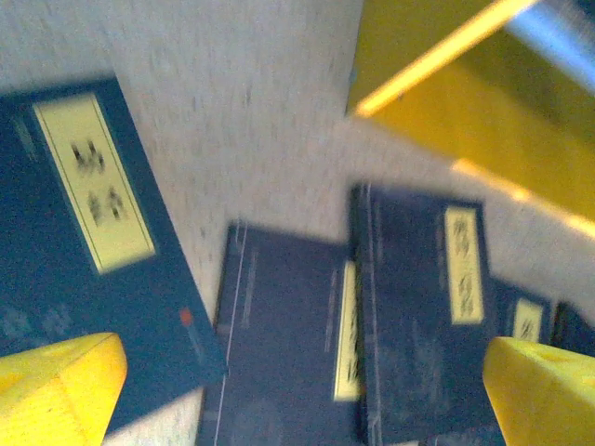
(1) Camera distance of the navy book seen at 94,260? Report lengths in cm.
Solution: 19 cm
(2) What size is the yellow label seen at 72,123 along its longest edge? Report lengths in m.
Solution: 0.09 m
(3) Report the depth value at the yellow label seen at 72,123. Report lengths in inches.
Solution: 8 in
